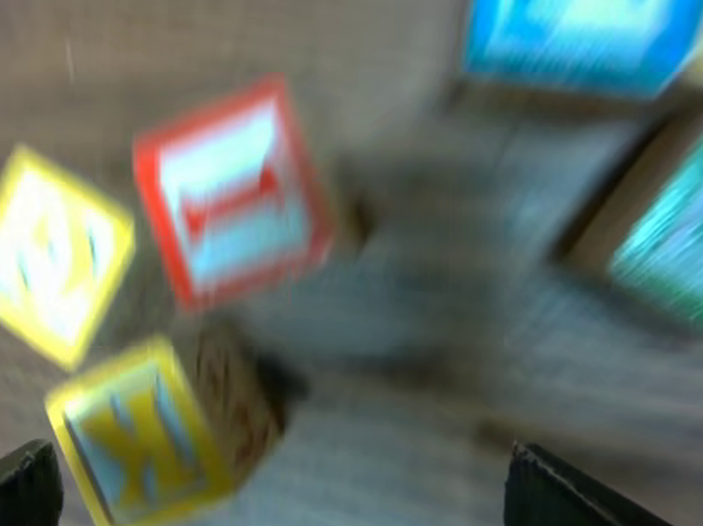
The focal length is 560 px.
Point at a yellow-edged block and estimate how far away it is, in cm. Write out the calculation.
Location: (54, 245)
Edge pixels: (9, 328), (84, 184)
Size in pixels = √((84 - 9)² + (328 - 184)²) = 162 px
True size ≈ 3.2 cm
Distance from the camera = focal length × true size / size in pixels = 560 × 3.2 / 162 = 11.1 cm
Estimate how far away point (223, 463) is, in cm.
9.6
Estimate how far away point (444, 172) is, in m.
0.114
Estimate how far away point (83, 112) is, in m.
0.137
